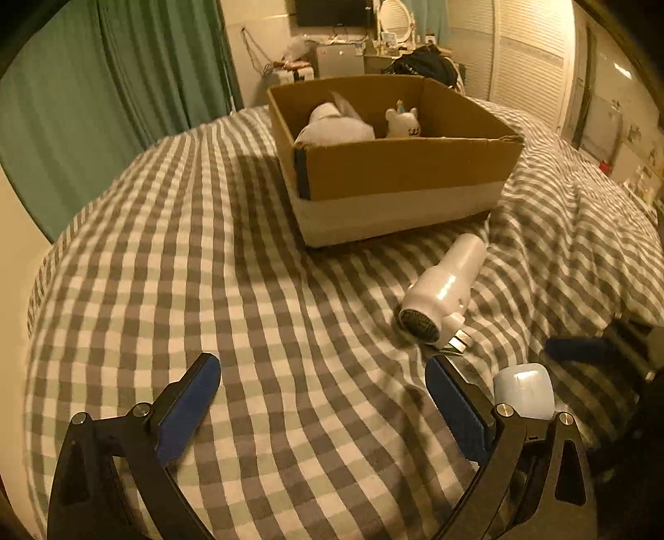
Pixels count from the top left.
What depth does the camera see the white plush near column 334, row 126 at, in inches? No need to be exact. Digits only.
8

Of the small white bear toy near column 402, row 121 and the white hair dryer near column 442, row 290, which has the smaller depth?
white hair dryer

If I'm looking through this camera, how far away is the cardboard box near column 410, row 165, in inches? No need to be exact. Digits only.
6

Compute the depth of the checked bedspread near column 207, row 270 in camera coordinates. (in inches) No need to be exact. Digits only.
6

